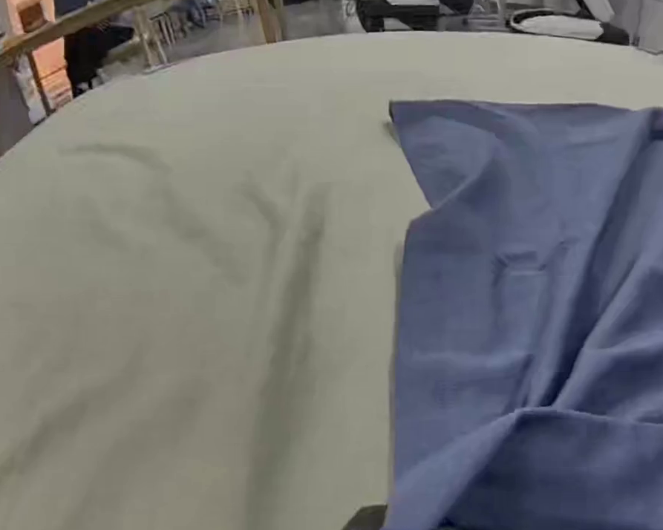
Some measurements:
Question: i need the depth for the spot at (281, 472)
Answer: about 15.2 centimeters

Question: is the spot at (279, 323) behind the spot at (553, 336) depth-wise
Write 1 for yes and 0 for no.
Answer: 1

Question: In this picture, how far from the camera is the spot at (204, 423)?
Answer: about 17.4 centimeters

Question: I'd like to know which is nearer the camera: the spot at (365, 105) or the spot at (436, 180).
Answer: the spot at (436, 180)

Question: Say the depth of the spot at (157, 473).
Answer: about 15.9 centimeters

